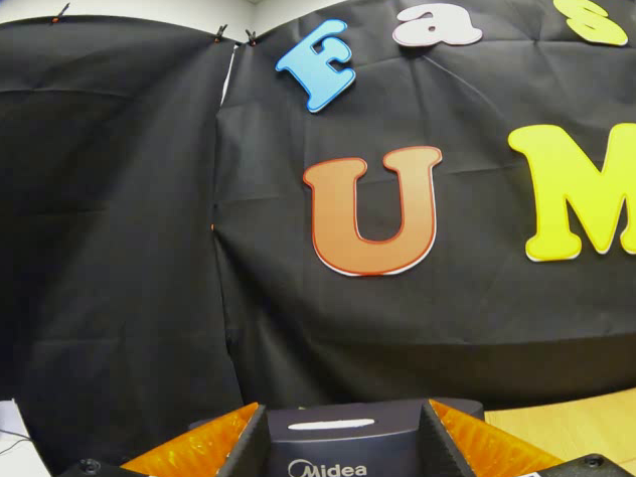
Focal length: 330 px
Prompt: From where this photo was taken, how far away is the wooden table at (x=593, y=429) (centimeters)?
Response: 29.9

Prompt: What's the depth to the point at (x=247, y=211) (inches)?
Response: 30.7

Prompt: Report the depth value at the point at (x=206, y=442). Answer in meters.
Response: 0.096

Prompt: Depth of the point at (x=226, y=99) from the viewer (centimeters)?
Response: 89.1

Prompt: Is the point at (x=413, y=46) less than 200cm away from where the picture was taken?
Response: Yep

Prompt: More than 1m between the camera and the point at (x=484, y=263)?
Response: Nope

